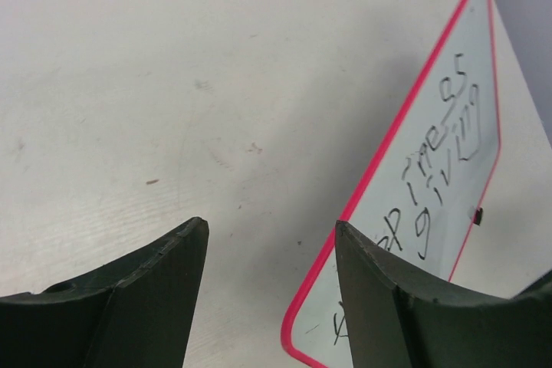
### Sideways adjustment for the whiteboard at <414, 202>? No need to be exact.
right 13 cm

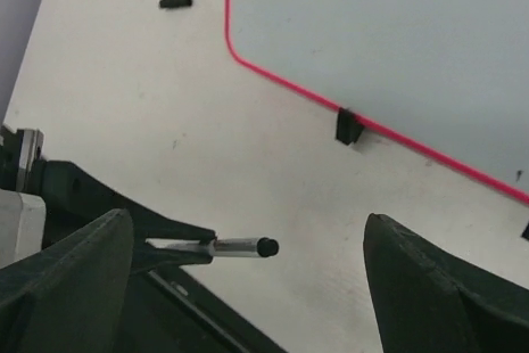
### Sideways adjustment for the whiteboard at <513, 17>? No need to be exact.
right 15 cm

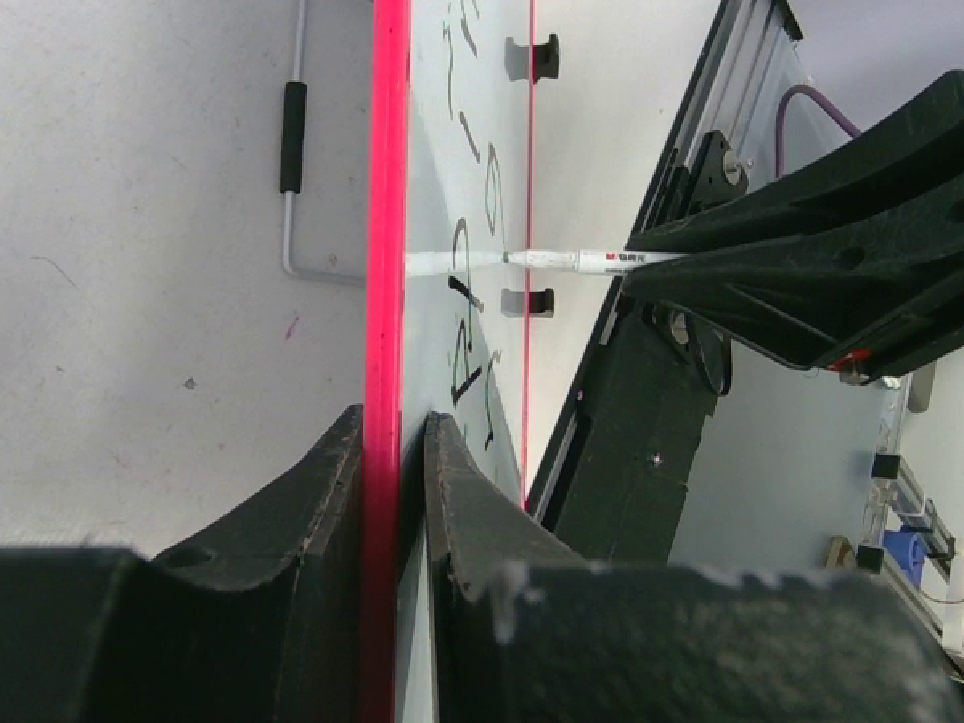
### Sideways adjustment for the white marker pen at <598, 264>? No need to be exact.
right 7 cm

